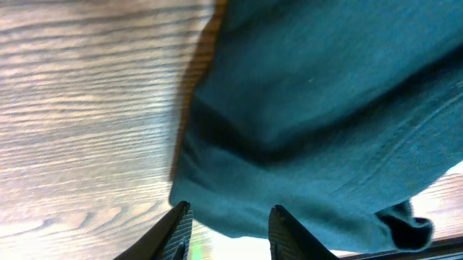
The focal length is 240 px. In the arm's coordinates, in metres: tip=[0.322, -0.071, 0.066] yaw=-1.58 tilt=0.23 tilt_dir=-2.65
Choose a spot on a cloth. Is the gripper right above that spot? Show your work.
Cloth: pixel (323, 136)
Where the gripper would land: (218, 111)
Gap right in the picture ≈ 0.075 m
Gap up in the picture ≈ -0.021 m
Picture right, in the arm's axes = (cos(yaw), sin(yaw)) = (cos(-1.58), sin(-1.58)) = (-0.009, -1.000)
Picture up, in the arm's axes = (-sin(yaw), cos(yaw)) = (1.000, -0.009)
Move = gap right * picture right + gap up * picture up = 0.075 * (-0.009, -1.000) + (-0.021) * (1.000, -0.009) = (-0.022, -0.075) m
Goal = tip + move = (0.322, -0.071) + (-0.022, -0.075) = (0.300, -0.146) m
Length of the move = sqrt((-0.022)^2 + (-0.075)^2) = 0.078 m
Lined up (within 0.02 m)? 0.078 >= 0.02, so no
